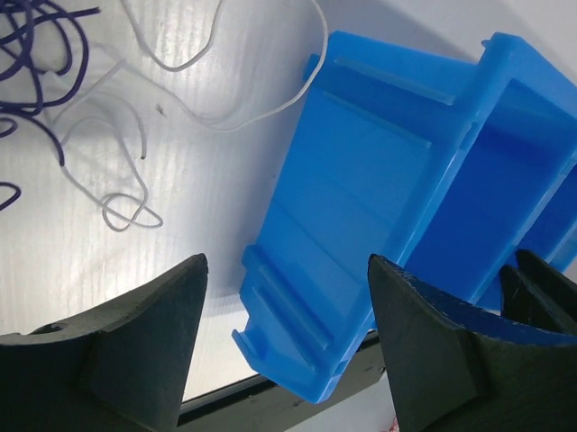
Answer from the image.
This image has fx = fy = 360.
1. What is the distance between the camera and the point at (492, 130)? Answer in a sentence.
Measured from the camera, the point at (492, 130) is 25.7 centimetres away.
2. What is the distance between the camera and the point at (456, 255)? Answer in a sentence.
Measured from the camera, the point at (456, 255) is 28.1 centimetres away.
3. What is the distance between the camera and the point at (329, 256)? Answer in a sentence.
Measured from the camera, the point at (329, 256) is 20.2 centimetres away.
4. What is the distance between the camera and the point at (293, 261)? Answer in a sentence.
Measured from the camera, the point at (293, 261) is 23.0 centimetres away.
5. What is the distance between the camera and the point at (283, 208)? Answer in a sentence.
Measured from the camera, the point at (283, 208) is 23.9 centimetres away.
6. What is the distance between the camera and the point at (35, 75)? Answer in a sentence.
Measured from the camera, the point at (35, 75) is 14.1 centimetres away.
